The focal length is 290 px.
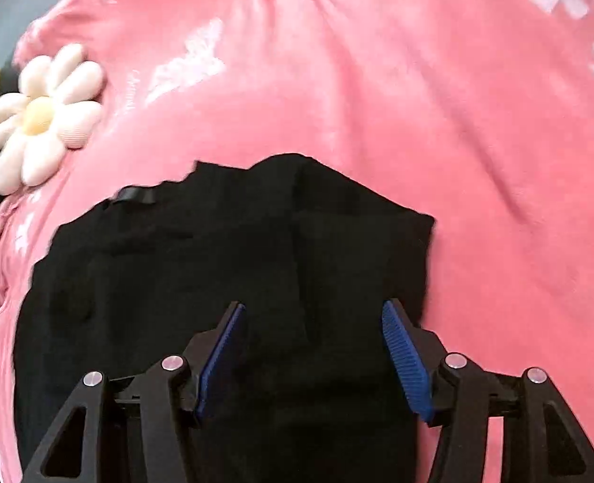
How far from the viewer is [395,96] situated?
0.289m

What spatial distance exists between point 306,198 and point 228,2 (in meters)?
0.691

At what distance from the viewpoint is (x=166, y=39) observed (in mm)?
582

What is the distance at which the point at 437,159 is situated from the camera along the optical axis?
23.1cm

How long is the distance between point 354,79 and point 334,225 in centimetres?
25.1

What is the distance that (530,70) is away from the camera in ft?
0.596

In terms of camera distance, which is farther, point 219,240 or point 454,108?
point 454,108

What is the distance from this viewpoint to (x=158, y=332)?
15.4cm

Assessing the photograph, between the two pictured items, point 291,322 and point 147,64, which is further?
point 147,64

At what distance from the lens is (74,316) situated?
0.547 feet

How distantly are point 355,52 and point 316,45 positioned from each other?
0.261ft

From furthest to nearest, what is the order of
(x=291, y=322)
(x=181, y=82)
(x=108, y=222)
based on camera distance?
(x=181, y=82) > (x=108, y=222) > (x=291, y=322)

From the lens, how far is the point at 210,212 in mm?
196

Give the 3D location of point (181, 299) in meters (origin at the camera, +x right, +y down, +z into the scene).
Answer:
(-0.070, 0.035, 0.164)

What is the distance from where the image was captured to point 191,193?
0.217 meters

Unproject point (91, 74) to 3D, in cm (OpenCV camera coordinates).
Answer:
(-61.7, -47.7, 59.4)

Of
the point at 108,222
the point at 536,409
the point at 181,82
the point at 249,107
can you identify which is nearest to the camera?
the point at 536,409

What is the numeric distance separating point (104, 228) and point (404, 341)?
24.6 cm

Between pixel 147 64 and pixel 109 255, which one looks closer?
pixel 109 255

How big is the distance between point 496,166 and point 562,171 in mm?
64

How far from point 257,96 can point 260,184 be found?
0.218 meters

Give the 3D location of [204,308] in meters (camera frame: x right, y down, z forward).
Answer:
(-0.053, 0.038, 0.158)

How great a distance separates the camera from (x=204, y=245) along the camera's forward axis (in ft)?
0.584
